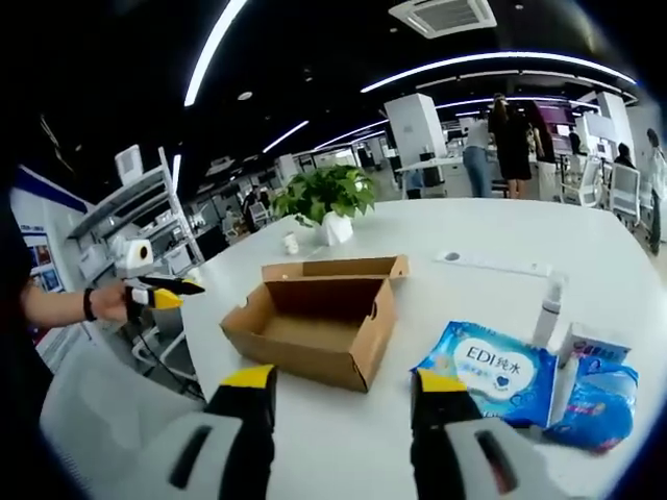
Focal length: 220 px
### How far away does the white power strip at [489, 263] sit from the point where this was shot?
Approximately 421mm.

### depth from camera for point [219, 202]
Approximately 5201mm.

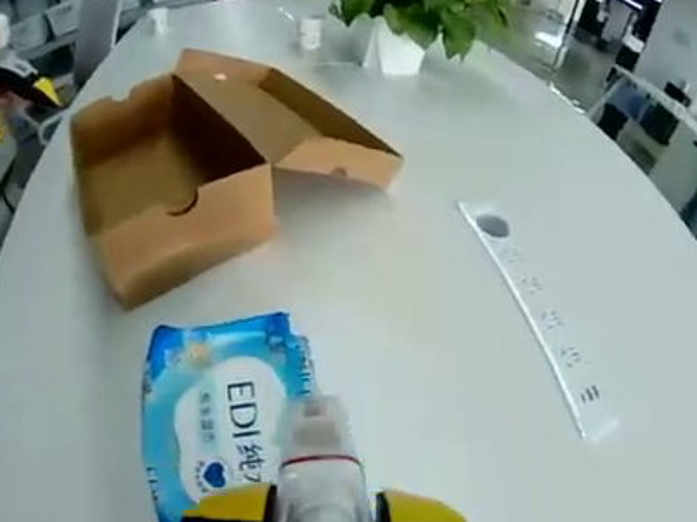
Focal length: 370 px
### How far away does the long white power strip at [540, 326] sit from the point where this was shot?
Approximately 319mm.

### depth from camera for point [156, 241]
Approximately 252mm.

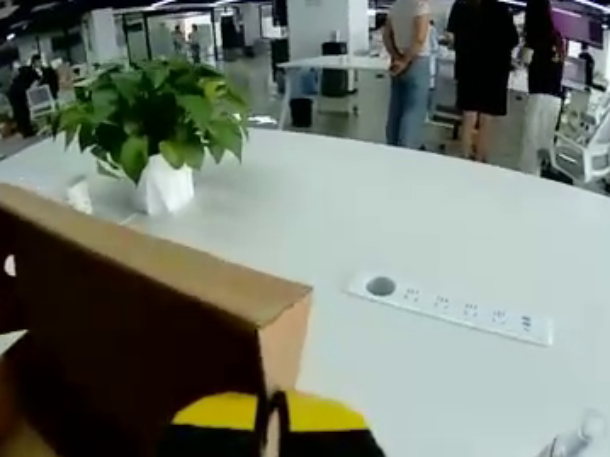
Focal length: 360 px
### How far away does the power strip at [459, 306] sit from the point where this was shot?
Approximately 441mm.

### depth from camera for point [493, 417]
Approximately 296mm.

